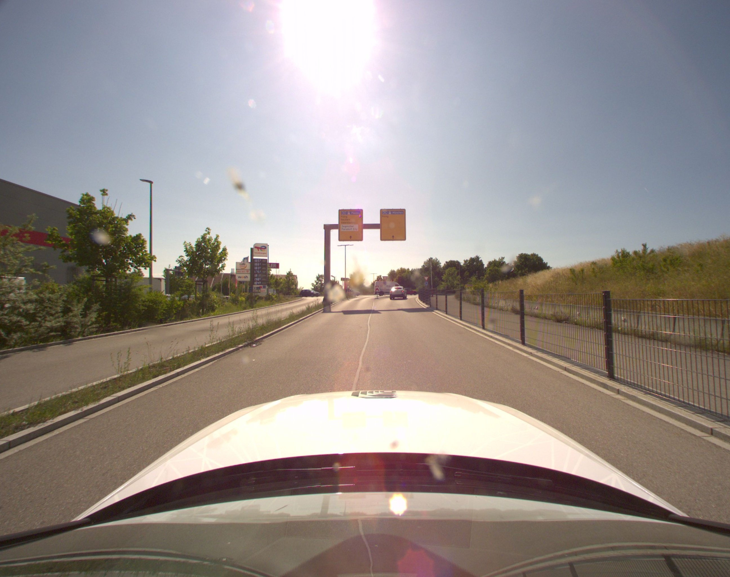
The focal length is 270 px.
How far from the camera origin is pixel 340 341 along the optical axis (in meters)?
8.09

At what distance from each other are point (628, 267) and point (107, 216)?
26460mm

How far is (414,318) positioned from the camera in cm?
1326

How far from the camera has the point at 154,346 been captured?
765 centimetres

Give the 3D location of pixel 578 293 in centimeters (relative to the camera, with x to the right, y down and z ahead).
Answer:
(1359, 40, 1781)

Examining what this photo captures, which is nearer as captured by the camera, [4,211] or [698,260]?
[698,260]

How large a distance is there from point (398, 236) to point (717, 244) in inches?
771

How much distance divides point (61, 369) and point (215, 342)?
3133 millimetres

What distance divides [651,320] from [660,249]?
1655 centimetres

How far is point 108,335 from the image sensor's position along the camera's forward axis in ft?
28.9

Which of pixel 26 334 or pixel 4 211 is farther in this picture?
pixel 4 211

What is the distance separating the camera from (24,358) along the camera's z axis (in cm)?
615

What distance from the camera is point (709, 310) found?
32.2ft

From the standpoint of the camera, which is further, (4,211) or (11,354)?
(4,211)

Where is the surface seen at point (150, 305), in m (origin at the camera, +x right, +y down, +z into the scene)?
(-9.27, 0.77, 11.52)

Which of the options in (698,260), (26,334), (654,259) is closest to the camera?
(26,334)

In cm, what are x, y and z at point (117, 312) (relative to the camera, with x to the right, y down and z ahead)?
(-959, 95, 1037)

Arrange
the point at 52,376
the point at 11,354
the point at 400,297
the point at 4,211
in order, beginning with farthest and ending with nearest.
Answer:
the point at 400,297, the point at 4,211, the point at 11,354, the point at 52,376

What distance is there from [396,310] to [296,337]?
10.0 meters

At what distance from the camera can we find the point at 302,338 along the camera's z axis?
8908 millimetres

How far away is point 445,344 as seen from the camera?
23.7 ft

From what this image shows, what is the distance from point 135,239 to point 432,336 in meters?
12.4

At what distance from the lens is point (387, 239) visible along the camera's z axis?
83.7 ft
